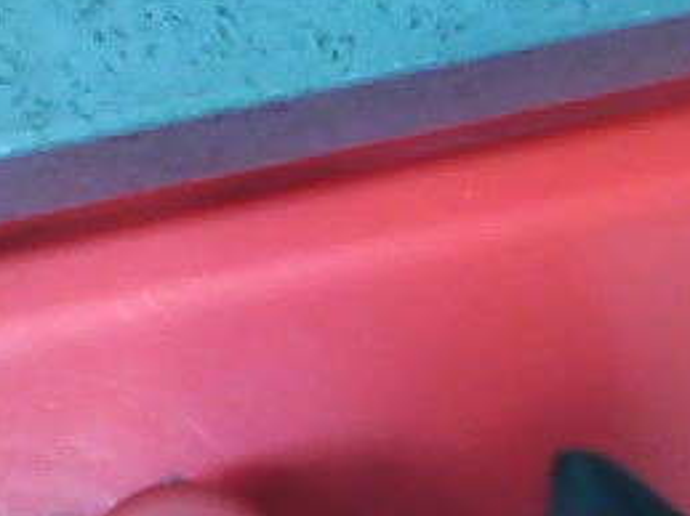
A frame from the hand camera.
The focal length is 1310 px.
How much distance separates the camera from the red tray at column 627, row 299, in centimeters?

32.3cm

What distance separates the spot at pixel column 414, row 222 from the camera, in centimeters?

32.3cm

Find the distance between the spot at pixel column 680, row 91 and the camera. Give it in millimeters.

322mm

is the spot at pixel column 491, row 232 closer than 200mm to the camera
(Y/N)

N

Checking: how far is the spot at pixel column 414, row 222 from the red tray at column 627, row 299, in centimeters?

5.3cm

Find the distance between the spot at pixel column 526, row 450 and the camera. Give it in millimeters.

313mm

